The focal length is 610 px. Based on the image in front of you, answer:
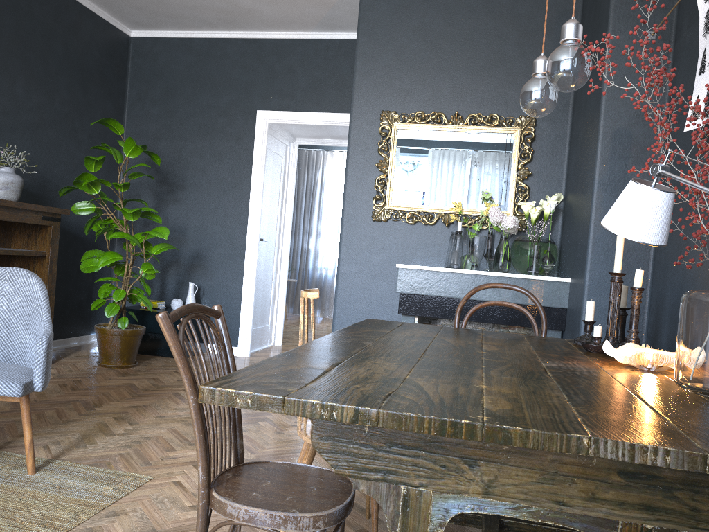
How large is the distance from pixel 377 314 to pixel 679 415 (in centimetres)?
320

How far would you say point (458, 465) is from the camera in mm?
1138

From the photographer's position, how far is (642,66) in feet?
4.52

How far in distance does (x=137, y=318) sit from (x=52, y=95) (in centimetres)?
195

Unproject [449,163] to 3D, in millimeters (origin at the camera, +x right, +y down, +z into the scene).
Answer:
(649, -763, 4183)

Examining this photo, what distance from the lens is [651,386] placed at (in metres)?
1.45

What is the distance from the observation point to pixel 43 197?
196 inches

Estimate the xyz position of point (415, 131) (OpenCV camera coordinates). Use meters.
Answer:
(0.42, -1.00, 4.23)

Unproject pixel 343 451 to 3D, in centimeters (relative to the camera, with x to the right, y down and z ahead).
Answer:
(-2, 34, 118)

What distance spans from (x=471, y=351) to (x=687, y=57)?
182cm

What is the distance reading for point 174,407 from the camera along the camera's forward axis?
368 centimetres

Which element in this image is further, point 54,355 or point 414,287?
point 54,355

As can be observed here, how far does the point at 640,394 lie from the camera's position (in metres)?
1.33

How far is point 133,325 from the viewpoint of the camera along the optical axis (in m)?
4.97

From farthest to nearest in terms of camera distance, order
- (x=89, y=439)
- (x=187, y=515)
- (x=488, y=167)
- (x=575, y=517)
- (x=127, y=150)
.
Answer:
(x=127, y=150) > (x=488, y=167) > (x=89, y=439) > (x=187, y=515) > (x=575, y=517)

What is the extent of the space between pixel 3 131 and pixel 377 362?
4.21 m

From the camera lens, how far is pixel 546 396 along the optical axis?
1219 millimetres

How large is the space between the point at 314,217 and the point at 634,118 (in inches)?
302

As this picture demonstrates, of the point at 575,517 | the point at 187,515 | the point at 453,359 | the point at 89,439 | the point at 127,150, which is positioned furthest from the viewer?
the point at 127,150

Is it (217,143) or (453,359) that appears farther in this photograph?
(217,143)

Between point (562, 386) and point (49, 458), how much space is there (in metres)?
2.26

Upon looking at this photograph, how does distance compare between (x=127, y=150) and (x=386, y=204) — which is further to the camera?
(x=127, y=150)

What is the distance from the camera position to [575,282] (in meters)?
3.29
